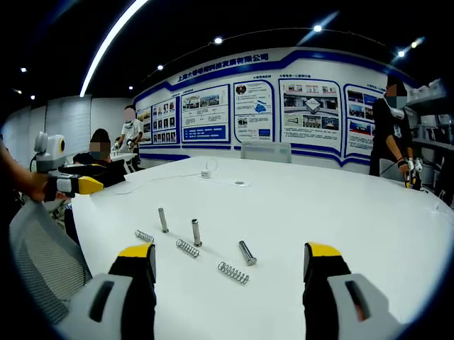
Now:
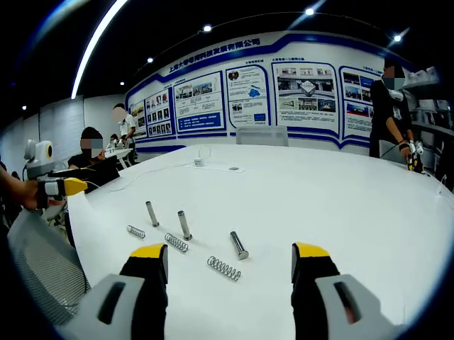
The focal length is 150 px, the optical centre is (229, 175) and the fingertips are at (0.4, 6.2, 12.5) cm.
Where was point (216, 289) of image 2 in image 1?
[227, 291]
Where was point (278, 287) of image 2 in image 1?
[285, 292]
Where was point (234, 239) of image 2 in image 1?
[243, 247]
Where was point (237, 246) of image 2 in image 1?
[246, 253]
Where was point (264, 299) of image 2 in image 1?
[271, 300]
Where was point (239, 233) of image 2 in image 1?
[247, 242]
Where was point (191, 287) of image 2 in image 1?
[203, 290]
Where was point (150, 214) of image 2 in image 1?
[161, 221]
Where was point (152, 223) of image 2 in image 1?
[162, 229]
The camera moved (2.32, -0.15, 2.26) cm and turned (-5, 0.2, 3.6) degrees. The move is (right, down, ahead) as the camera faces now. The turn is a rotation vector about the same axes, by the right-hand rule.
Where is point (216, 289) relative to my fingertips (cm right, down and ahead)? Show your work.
Same point in image 1: (227, 291)
Lens distortion: too large to triangulate
Depth by eye ~ 15.4 cm
Right of the camera ~ -1.7 cm
Down from the camera ~ 15.0 cm
From the fingertips = (right, down, depth) - fingertips = (-1.7, 15.0, 15.4) - (0.4, 6.2, 12.5) = (-2.1, 8.8, 2.9) cm
If I closed now, would that point be between the fingertips? no
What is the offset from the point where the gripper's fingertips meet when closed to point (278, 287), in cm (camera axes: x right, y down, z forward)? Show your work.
Same point in image 1: (285, 292)
Lens distortion: too large to triangulate
Depth by eye ~ 14.6 cm
Right of the camera ~ 6.4 cm
Down from the camera ~ 14.7 cm
From the fingertips = (right, down, depth) - fingertips = (6.4, 14.7, 14.6) - (0.4, 6.2, 12.5) = (6.0, 8.5, 2.1) cm
If I closed now, would that point be between the fingertips? no
